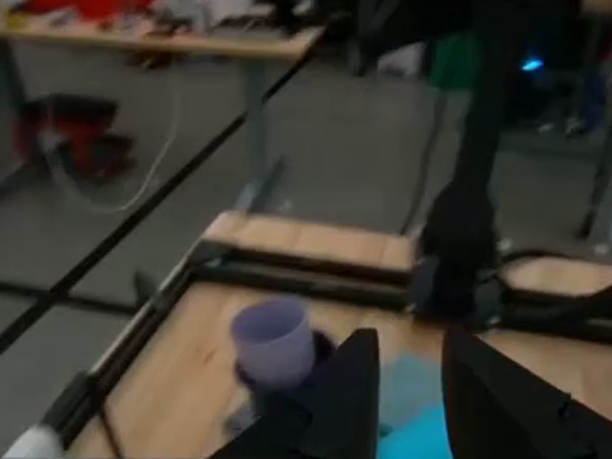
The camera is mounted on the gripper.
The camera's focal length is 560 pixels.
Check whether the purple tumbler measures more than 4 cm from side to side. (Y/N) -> Y
